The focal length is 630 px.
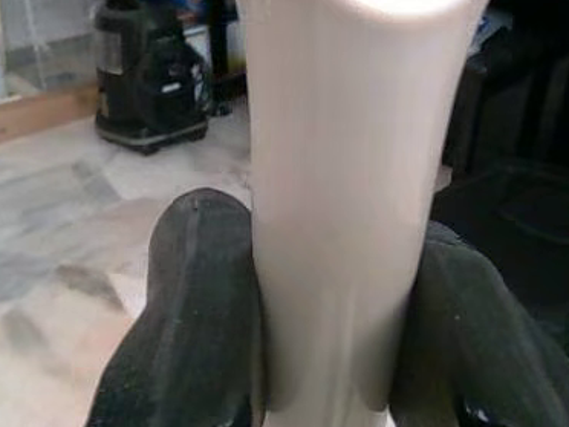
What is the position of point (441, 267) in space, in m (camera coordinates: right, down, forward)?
(0.021, 0.007, 0.083)

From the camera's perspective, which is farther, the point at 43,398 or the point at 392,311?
the point at 43,398

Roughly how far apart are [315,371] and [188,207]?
31mm

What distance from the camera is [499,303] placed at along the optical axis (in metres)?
0.077

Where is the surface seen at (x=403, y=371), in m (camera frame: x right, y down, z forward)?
(0.016, 0.022, 0.086)

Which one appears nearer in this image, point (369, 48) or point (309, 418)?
point (369, 48)

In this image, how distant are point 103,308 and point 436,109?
1.185 metres

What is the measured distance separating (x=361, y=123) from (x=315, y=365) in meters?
0.034

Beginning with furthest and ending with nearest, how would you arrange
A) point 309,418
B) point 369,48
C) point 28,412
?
point 28,412
point 309,418
point 369,48

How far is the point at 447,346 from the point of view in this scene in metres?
0.073

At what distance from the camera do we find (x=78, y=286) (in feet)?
4.025

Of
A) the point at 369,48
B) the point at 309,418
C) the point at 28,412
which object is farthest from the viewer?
the point at 28,412

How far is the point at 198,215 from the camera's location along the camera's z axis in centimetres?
9.0

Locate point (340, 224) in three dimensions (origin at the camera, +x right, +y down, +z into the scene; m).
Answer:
(0.006, 0.001, 0.067)

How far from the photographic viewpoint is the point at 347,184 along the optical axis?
65mm

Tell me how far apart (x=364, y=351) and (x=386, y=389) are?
0.013m

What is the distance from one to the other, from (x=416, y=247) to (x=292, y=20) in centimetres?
3.2

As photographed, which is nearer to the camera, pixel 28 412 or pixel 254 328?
pixel 254 328

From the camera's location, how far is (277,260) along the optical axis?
0.073m

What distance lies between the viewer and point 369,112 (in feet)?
0.199

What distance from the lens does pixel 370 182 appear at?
0.065 metres

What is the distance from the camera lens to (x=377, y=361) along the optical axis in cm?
8.1
